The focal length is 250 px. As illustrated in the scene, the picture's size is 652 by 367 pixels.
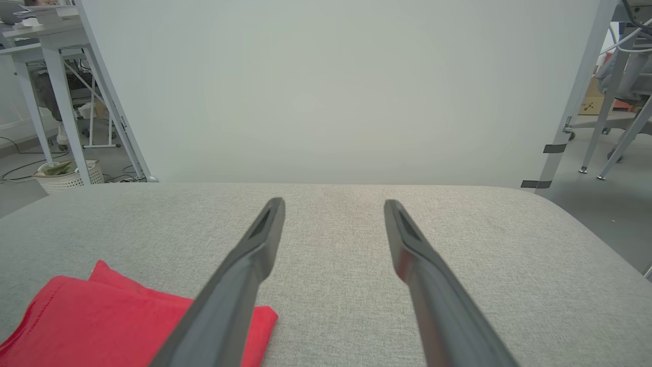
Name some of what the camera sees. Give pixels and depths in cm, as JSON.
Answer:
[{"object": "garment", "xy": [102, 316], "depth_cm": 22.3}]

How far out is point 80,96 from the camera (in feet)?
7.159

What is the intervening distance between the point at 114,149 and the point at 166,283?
8.303 feet

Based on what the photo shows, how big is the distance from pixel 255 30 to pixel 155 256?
516 millimetres

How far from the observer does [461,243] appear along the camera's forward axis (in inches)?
12.52

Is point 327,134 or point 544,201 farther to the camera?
point 327,134

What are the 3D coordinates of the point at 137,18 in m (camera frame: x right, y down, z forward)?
(-0.477, -0.419, 0.609)

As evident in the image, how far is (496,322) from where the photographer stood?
0.733 ft

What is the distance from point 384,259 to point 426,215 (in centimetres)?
12.3

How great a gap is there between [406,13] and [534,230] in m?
0.455

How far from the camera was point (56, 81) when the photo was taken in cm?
89.2

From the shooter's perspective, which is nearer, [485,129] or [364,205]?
[364,205]

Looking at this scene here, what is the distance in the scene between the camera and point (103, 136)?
7.696 ft

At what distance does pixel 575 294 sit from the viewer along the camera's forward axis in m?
0.245

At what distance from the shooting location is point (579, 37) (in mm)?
446

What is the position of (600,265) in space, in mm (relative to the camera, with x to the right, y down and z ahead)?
(332, 100, 281)

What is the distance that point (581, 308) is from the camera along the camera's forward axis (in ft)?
0.758

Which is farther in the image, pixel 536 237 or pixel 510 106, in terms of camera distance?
pixel 510 106
